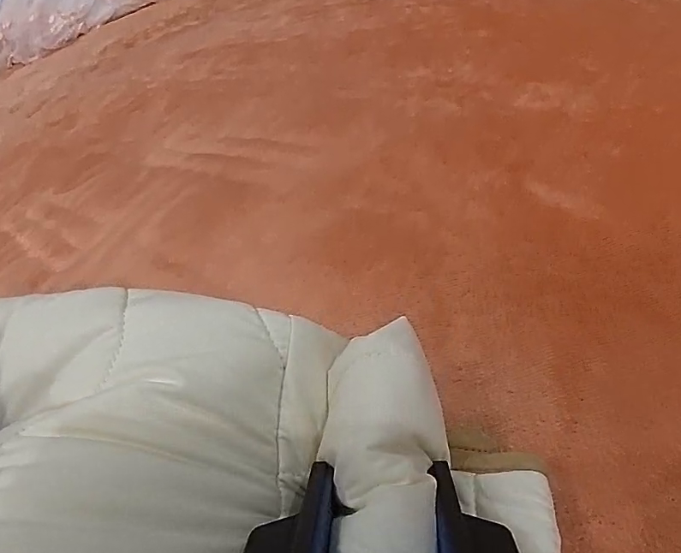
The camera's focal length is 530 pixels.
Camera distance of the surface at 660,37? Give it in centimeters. roughly 31.2 centimeters
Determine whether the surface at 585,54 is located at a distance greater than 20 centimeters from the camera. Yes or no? yes
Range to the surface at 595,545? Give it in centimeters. roughly 9.7 centimeters
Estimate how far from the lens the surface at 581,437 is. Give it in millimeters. roughly 118 millimeters
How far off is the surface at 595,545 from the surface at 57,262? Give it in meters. roughly 0.277 meters
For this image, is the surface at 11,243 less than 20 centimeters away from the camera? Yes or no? no
